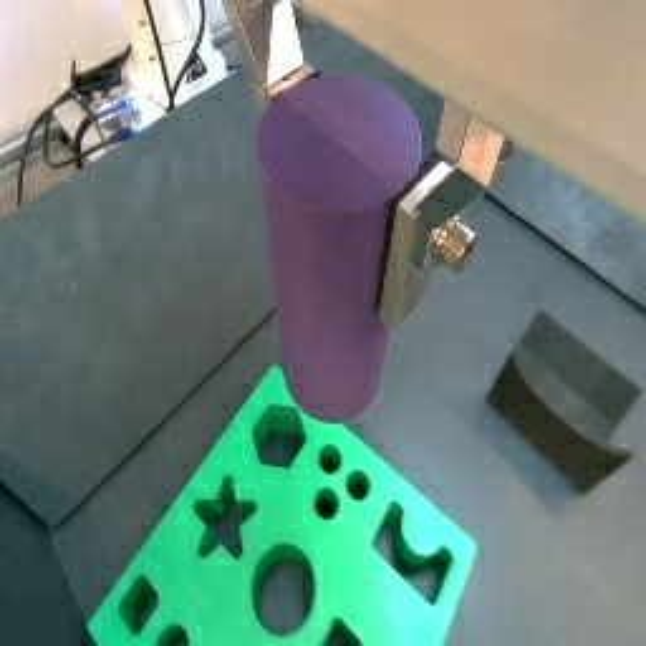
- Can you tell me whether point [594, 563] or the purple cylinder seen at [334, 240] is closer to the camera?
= purple cylinder seen at [334, 240]
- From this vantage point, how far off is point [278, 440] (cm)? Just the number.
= 42.5
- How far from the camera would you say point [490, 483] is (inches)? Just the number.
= 16.2
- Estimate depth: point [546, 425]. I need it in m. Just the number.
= 0.401
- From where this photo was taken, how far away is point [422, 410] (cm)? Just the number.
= 44.9
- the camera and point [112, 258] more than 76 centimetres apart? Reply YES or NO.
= NO
